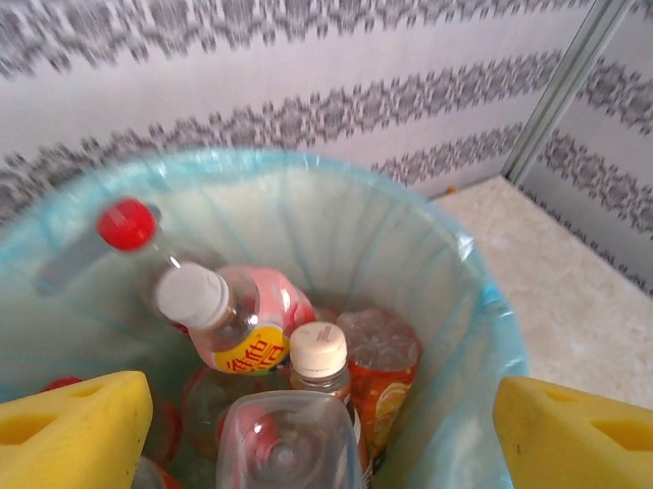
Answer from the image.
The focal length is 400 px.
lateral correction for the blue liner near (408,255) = right: 2.3 inches
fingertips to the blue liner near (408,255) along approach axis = 6.8 inches
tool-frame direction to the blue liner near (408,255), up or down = down
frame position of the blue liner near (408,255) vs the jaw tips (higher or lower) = higher
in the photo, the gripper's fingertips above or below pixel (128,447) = above
